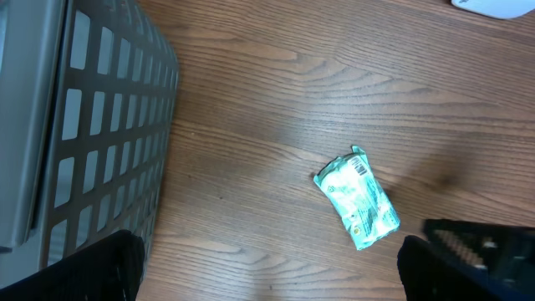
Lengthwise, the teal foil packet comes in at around 12 centimeters.
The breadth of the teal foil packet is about 6 centimeters.
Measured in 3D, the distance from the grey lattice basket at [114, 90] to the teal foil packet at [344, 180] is 28 centimeters.
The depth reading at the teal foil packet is 36 centimeters.
